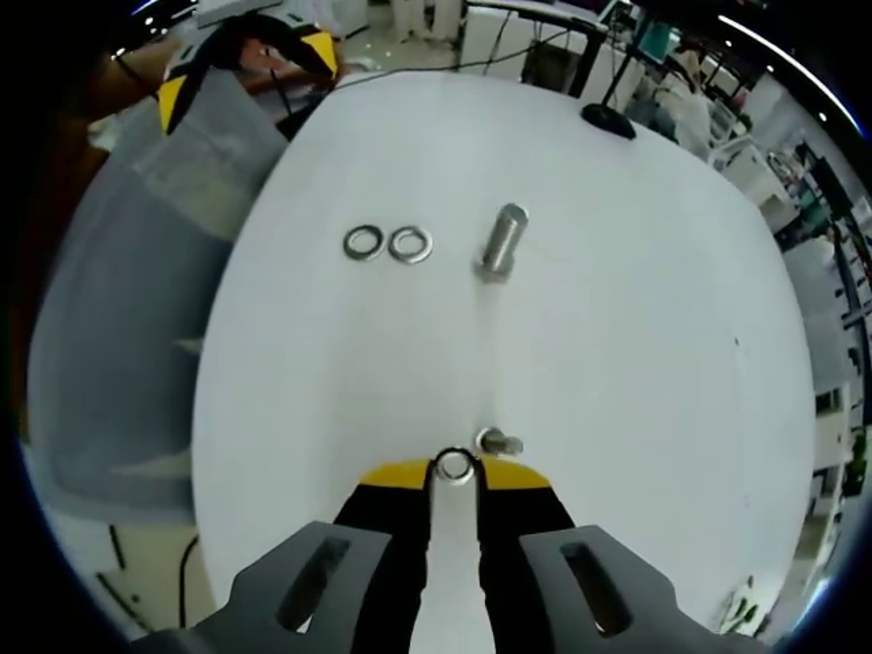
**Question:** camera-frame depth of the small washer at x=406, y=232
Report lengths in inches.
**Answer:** 8.9 in

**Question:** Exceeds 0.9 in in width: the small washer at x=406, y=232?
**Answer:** yes

